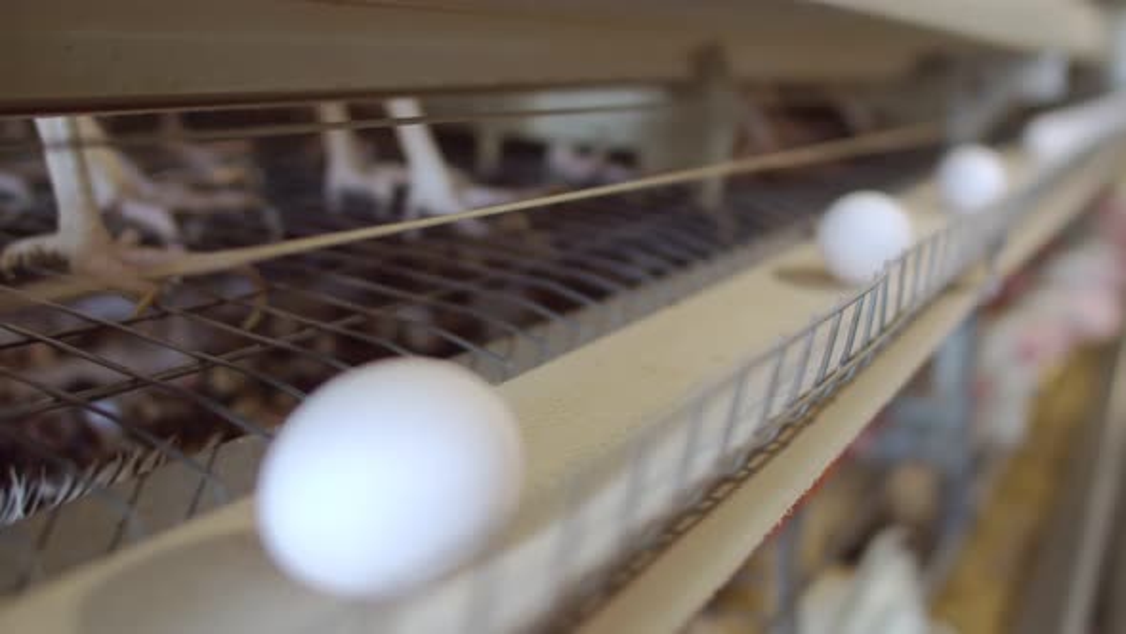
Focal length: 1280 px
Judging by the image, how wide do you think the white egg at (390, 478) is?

4.0 cm

